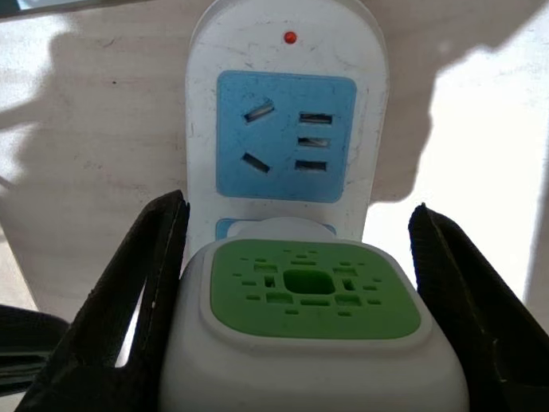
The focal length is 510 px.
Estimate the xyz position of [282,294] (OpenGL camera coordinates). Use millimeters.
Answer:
(1, -14, -82)

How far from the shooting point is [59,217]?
0.613 ft

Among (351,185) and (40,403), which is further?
(351,185)

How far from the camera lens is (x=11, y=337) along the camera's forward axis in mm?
135

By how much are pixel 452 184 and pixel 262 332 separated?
13.4 centimetres

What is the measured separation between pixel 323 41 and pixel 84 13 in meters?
0.077

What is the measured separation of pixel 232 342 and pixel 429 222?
57 mm

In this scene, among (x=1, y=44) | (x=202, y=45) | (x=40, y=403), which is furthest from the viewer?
(x=1, y=44)

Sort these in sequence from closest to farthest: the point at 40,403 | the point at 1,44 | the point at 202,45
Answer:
the point at 40,403 → the point at 202,45 → the point at 1,44

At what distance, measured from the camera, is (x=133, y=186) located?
181 millimetres

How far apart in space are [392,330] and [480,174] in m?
0.126

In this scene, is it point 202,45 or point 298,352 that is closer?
point 298,352

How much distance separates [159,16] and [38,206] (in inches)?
3.27

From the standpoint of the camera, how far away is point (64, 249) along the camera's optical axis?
19.5 centimetres

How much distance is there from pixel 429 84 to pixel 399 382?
0.122 meters

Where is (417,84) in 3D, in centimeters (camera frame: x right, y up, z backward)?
(4.6, 3.9, -16.9)

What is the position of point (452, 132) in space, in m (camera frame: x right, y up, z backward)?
(0.060, 0.025, -0.178)

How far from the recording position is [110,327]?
8.1 cm

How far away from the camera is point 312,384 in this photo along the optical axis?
68 mm

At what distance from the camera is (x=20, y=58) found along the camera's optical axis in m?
0.157

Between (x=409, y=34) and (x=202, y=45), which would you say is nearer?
(x=202, y=45)

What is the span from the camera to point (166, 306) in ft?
0.293

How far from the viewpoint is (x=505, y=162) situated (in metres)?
0.184
